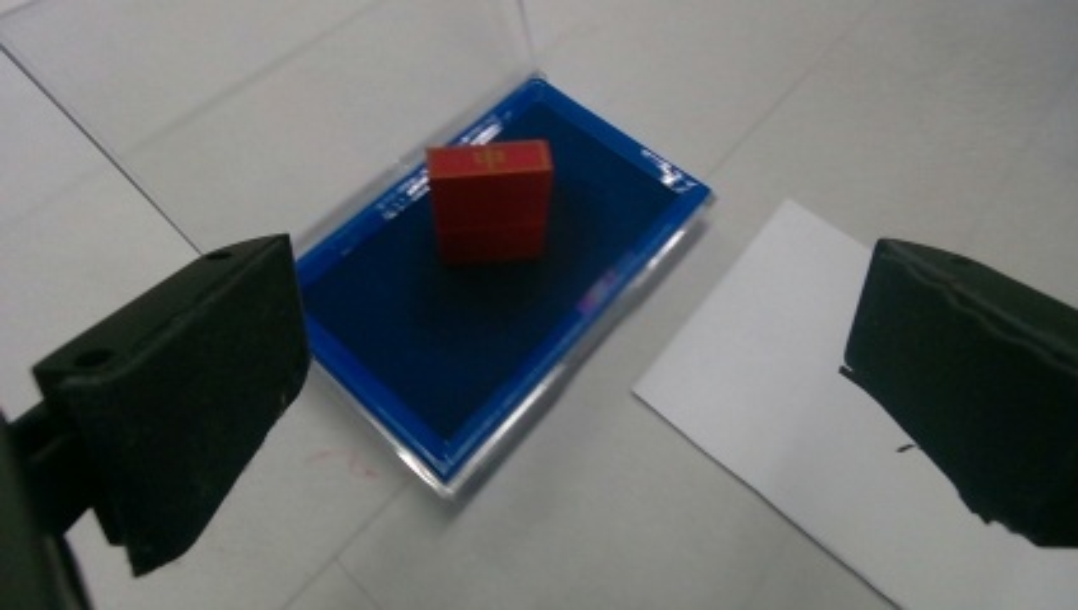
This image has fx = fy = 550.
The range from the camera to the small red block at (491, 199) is 15.5 cm.
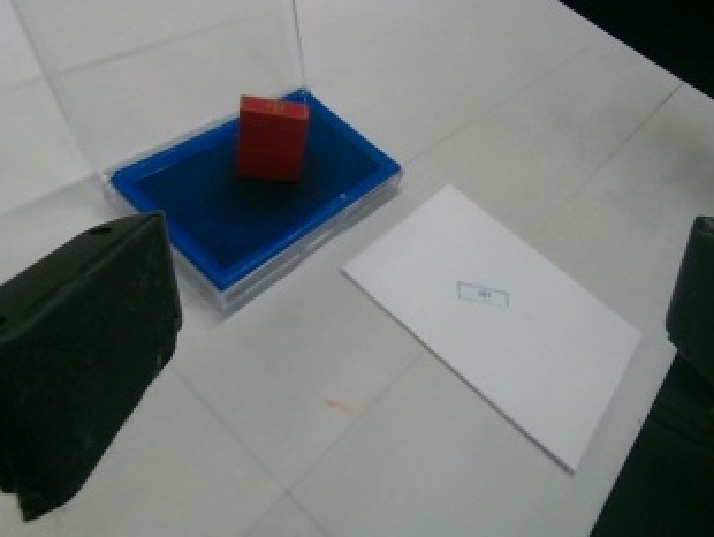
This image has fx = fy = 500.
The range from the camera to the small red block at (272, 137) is 24.3 cm.
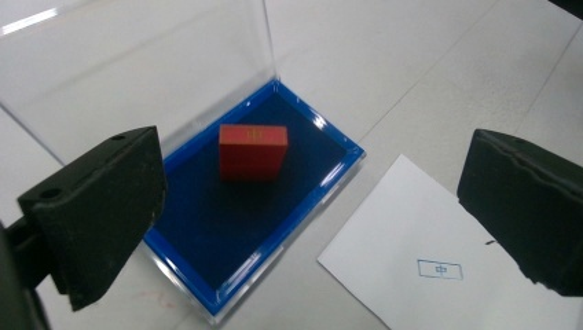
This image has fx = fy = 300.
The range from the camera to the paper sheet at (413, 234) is 19.6 cm.
